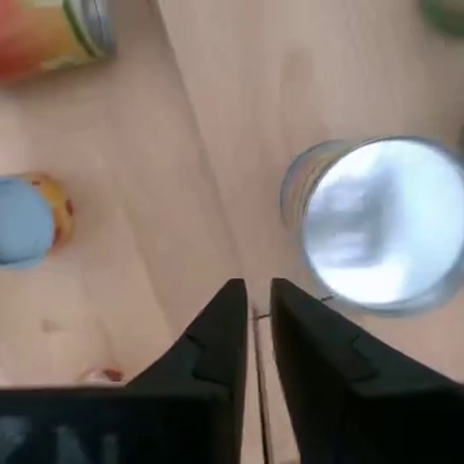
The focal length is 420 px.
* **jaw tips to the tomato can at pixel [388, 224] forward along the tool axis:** 2.0 in.
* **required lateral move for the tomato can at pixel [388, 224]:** Right.
